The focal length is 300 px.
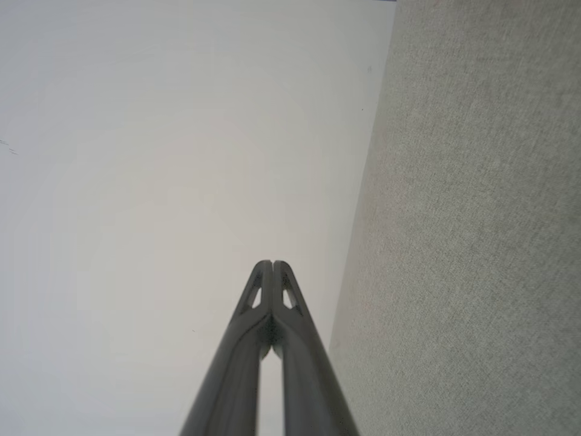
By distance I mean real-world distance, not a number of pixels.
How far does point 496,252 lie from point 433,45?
15.9cm

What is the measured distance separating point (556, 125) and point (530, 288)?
0.242ft

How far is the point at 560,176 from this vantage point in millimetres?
129

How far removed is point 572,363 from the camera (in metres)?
0.126

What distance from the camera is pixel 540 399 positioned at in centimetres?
14.0

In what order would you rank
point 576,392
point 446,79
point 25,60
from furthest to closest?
point 25,60, point 446,79, point 576,392

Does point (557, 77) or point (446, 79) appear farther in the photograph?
point (446, 79)

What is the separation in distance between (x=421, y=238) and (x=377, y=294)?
0.111 metres

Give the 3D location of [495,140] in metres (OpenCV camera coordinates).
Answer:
(0.109, -0.041, 0.163)

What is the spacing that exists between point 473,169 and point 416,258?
0.087 meters

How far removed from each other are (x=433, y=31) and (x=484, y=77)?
8.1 centimetres

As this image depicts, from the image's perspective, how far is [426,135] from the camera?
230mm

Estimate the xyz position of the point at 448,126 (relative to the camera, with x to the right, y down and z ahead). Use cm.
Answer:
(10.5, -6.1, 20.5)

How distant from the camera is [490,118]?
6.55 inches

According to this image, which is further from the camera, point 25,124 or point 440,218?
point 25,124

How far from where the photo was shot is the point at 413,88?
255 millimetres

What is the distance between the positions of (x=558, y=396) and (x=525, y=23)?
0.170 metres

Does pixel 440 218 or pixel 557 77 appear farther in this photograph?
pixel 440 218

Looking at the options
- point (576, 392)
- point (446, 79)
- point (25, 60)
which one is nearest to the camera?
point (576, 392)

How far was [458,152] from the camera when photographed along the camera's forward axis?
7.65 inches

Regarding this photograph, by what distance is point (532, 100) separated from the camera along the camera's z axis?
0.140m

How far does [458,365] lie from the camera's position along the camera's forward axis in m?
0.193

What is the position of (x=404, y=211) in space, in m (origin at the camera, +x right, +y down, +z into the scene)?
(0.099, -0.005, 0.266)
